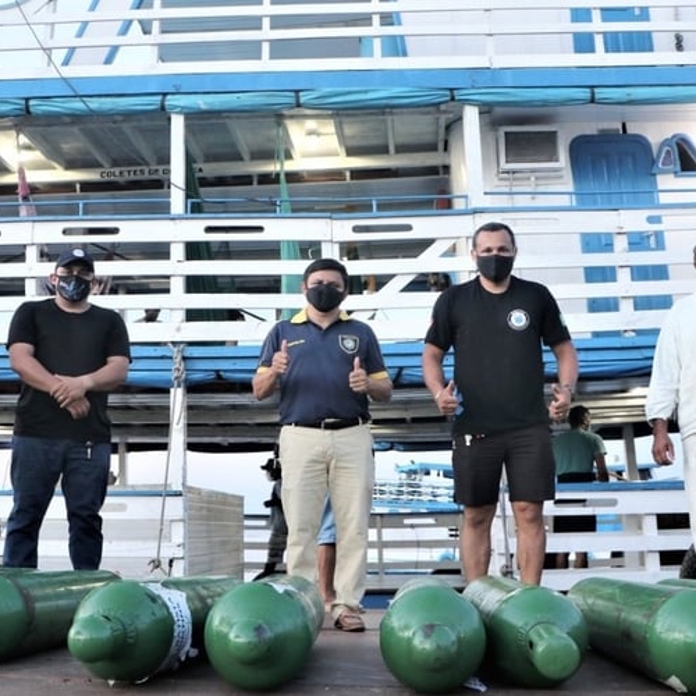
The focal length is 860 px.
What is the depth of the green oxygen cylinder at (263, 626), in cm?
208.4
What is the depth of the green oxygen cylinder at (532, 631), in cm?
215.4
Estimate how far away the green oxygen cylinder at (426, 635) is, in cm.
207.4
